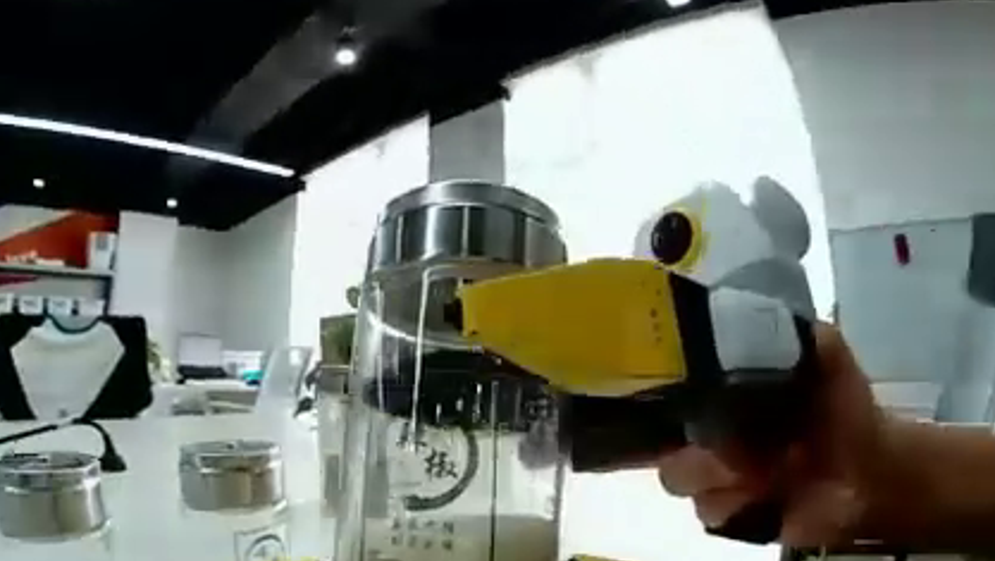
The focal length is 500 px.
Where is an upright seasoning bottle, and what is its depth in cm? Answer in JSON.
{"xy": [452, 464], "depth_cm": 9.5}
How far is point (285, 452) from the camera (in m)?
0.693
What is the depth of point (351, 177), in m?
3.988
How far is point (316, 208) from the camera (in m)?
4.301
